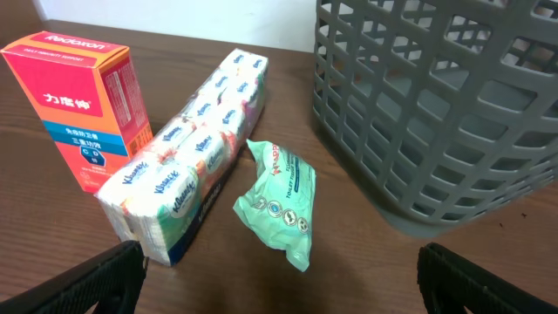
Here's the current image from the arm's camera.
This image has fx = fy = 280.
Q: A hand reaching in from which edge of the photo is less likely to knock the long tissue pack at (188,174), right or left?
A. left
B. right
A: B
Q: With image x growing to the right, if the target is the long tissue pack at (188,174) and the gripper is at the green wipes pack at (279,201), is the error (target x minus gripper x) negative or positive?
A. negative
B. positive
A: A
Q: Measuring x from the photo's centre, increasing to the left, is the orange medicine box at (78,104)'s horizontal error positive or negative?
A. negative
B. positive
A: B
